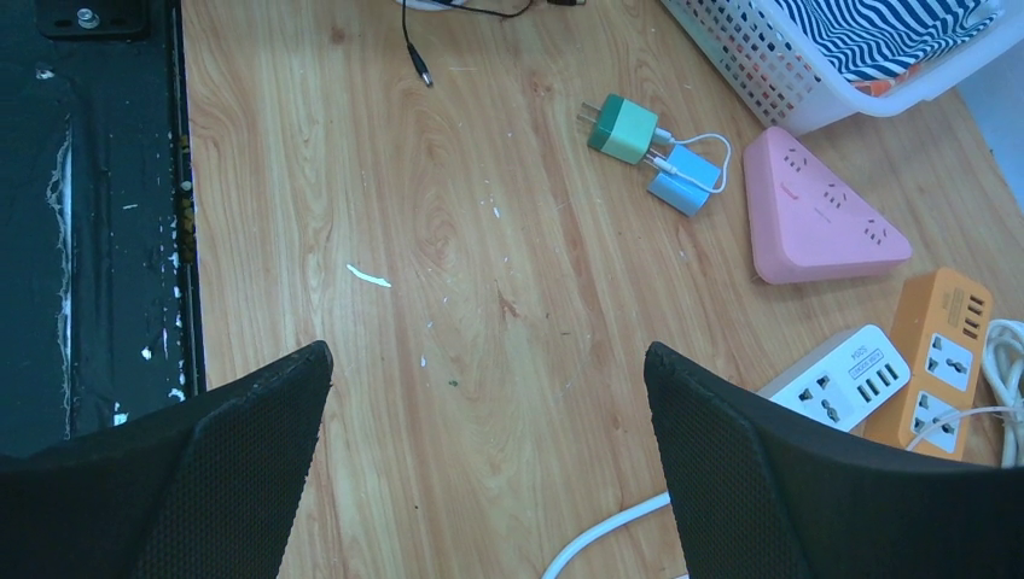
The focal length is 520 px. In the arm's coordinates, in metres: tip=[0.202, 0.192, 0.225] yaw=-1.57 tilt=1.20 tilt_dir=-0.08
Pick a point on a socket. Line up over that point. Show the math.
Socket: at (822, 238)
Going straight down, the gripper lands at: (435, 415)
Gap right in the image ≈ 0.278 m
Gap up in the image ≈ 0.130 m
Image right, in the arm's axes = (cos(yaw), sin(yaw)) = (cos(-1.57), sin(-1.57)) = (0.001, -1.000)
Image up, in the arm's axes = (-sin(yaw), cos(yaw)) = (1.000, 0.001)
Move = gap right × image right + gap up × image up = 0.278 × (0.001, -1.000) + 0.130 × (1.000, 0.001) = (0.130, -0.278) m
New position = tip + move = (0.202, 0.192) + (0.130, -0.278) = (0.332, -0.086) m
Distance to move = √(0.130² + (-0.278)²) = 0.307 m
Already lined up (within 0.02 m)? 0.307 ≥ 0.02, so no
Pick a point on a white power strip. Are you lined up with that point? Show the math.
White power strip: at (844, 379)
Going straight down, the gripper lands at: (435, 415)
Gap right in the image ≈ 0.286 m
Gap up in the image ≈ 0.027 m
Image right, in the arm's axes = (cos(yaw), sin(yaw)) = (cos(-1.57), sin(-1.57)) = (0.001, -1.000)
Image up, in the arm's axes = (-sin(yaw), cos(yaw)) = (1.000, 0.001)
Move = gap right × image right + gap up × image up = 0.286 × (0.001, -1.000) + 0.027 × (1.000, 0.001) = (0.027, -0.286) m
New position = tip + move = (0.202, 0.192) + (0.027, -0.286) = (0.229, -0.094) m
Distance to move = √(0.027² + (-0.286)²) = 0.287 m
Lined up (within 0.02 m)? 0.287 ≥ 0.02, so no
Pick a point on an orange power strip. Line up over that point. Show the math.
Orange power strip: at (943, 310)
Going straight down, the gripper lands at: (435, 415)
Gap right in the image ≈ 0.383 m
Gap up in the image ≈ 0.082 m
Image right, in the arm's axes = (cos(yaw), sin(yaw)) = (cos(-1.57), sin(-1.57)) = (0.001, -1.000)
Image up, in the arm's axes = (-sin(yaw), cos(yaw)) = (1.000, 0.001)
Move = gap right × image right + gap up × image up = 0.383 × (0.001, -1.000) + 0.082 × (1.000, 0.001) = (0.082, -0.383) m
New position = tip + move = (0.202, 0.192) + (0.082, -0.383) = (0.284, -0.191) m
Distance to move = √(0.082² + (-0.383)²) = 0.392 m
Already lined up (within 0.02 m)? 0.392 ≥ 0.02, so no
